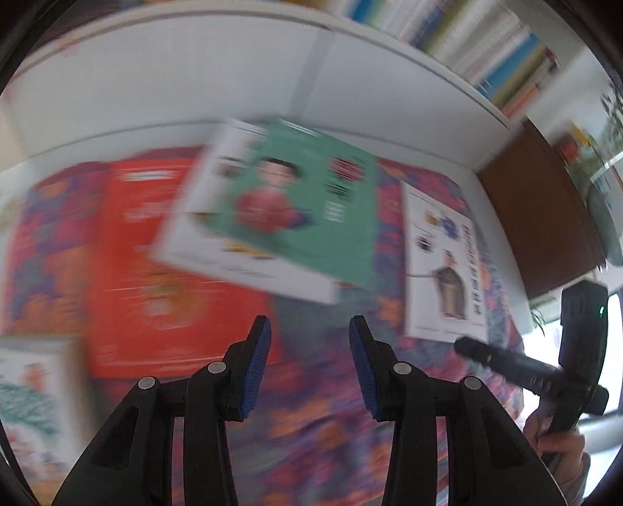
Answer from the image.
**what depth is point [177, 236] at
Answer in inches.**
Around 7.5 inches.

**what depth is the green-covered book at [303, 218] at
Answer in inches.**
Around 9.6 inches.

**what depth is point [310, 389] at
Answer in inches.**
Around 7.2 inches.

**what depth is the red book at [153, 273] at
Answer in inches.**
Around 6.9 inches.

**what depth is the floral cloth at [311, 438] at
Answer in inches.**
Around 6.4 inches.

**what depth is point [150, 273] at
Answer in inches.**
Around 6.9 inches.

